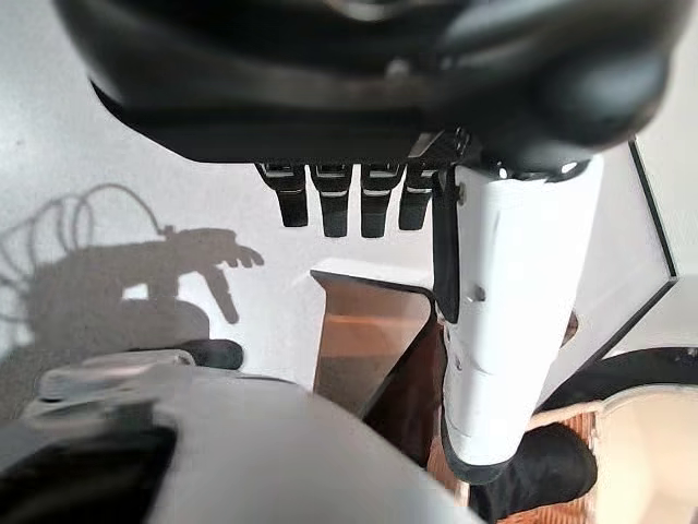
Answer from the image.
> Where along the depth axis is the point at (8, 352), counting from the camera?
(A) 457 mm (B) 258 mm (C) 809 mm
A
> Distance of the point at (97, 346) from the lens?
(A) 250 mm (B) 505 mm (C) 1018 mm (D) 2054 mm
B
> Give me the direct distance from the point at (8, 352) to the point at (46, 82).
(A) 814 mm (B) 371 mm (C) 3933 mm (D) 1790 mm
B
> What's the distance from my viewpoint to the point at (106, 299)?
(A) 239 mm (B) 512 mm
B
